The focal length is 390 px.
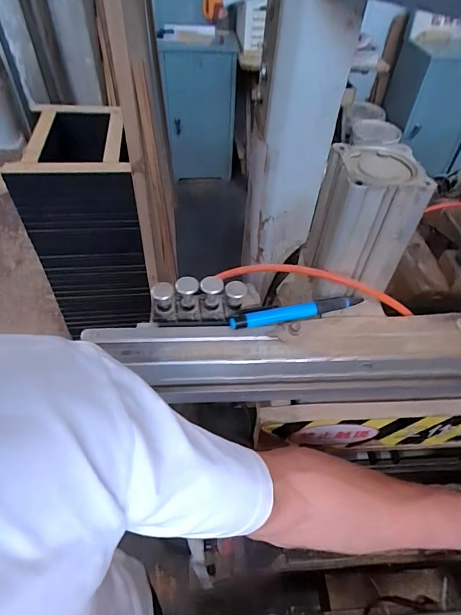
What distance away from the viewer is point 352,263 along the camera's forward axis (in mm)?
338

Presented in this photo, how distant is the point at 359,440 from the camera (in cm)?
48.2

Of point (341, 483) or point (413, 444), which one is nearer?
point (341, 483)

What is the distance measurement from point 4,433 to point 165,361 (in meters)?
0.162

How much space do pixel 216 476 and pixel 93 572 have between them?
0.093 metres

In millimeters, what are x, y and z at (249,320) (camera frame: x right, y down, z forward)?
(17, 11, 342)

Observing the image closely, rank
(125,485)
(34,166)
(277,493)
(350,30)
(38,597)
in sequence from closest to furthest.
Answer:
(38,597), (125,485), (277,493), (34,166), (350,30)

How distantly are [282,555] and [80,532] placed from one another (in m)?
0.851

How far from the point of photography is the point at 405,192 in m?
0.286

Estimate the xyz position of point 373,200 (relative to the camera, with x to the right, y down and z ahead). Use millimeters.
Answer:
(105, -79, 290)

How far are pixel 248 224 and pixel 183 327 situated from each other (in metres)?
0.720

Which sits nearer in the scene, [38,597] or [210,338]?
[38,597]

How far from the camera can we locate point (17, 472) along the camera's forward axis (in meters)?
0.183

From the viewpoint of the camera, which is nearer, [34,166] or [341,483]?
[341,483]

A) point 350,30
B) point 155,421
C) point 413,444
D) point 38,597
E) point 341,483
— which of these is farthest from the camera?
point 350,30

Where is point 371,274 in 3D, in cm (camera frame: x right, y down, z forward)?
(12.3, -2.9, 34.3)

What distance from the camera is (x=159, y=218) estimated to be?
689 mm

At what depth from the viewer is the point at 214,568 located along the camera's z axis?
112.3 cm

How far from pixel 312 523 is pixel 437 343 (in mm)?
198

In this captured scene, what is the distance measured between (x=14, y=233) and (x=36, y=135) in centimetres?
71.1

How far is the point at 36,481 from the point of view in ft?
0.620

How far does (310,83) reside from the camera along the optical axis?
2.202ft

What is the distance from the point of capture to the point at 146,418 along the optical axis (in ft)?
0.840
